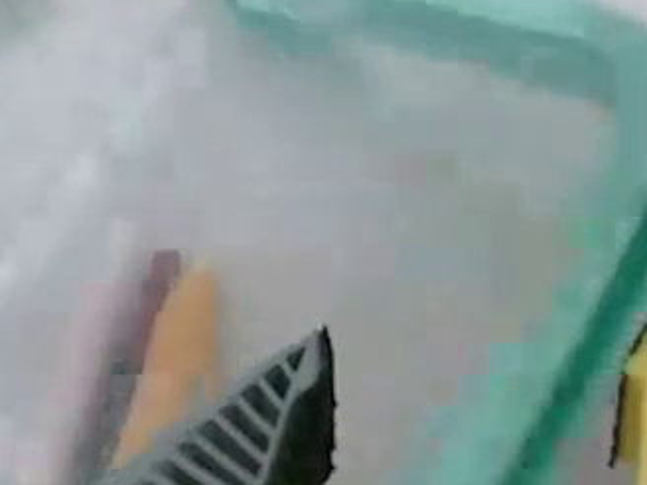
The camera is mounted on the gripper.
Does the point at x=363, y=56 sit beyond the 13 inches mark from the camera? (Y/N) N.
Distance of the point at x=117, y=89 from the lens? 22.5 centimeters.
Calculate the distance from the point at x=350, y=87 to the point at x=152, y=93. 5.0 centimeters.
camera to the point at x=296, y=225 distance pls 20.9 centimeters.
